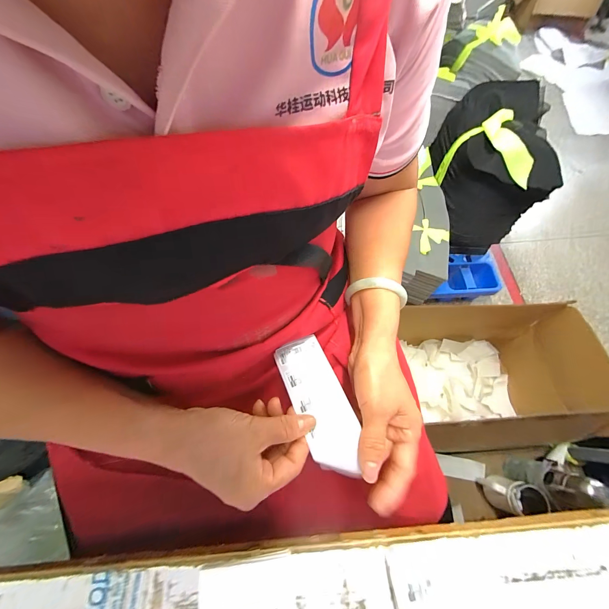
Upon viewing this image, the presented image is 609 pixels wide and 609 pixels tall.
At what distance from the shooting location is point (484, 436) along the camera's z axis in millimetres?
1012

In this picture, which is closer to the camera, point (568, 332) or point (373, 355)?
point (373, 355)

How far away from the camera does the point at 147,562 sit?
9.44 inches

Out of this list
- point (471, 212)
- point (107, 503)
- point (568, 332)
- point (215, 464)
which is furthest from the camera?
point (471, 212)

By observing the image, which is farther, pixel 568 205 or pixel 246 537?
pixel 568 205

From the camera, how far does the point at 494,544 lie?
24.5 cm

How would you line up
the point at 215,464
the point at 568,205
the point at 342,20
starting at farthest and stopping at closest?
1. the point at 568,205
2. the point at 215,464
3. the point at 342,20

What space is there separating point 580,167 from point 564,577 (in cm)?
203.2

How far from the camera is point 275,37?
0.130 m

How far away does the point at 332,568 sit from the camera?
0.237m

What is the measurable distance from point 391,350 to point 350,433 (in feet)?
0.290

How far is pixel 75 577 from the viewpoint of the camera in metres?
0.232

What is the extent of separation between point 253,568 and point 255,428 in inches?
5.04

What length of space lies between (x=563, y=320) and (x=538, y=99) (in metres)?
0.669

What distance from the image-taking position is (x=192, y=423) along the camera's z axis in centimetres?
21.5

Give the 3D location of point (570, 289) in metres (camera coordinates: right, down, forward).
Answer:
(1.166, -0.067, 1.175)

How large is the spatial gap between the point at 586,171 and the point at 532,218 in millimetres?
417

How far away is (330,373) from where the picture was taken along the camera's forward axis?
278 millimetres

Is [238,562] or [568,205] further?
[568,205]

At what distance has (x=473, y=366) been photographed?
964 mm

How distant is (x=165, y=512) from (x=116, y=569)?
0.179m

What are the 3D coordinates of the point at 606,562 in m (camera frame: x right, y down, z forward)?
(0.270, 0.231, 0.240)

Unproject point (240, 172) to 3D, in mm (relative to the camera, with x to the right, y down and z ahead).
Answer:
(-38, -78, 159)
